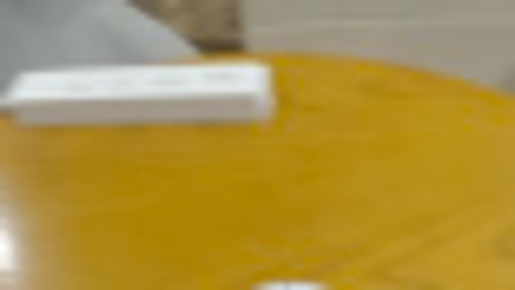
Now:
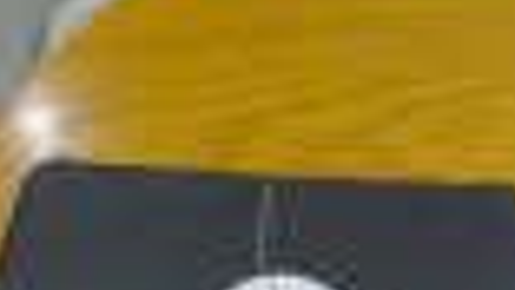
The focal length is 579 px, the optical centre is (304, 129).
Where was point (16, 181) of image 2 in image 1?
out of view
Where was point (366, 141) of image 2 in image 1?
out of view
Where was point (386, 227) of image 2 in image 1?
out of view
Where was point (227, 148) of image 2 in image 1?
out of view
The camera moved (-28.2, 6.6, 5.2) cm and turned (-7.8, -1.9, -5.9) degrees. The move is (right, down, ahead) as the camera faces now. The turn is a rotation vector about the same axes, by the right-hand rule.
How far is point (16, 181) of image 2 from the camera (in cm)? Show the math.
In image 1: out of view, so can't triangulate
Depth by eye ≈ 25.9 cm
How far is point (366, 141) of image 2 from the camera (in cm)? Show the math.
In image 1: out of view, so can't triangulate
Depth by eye ≈ 28.8 cm
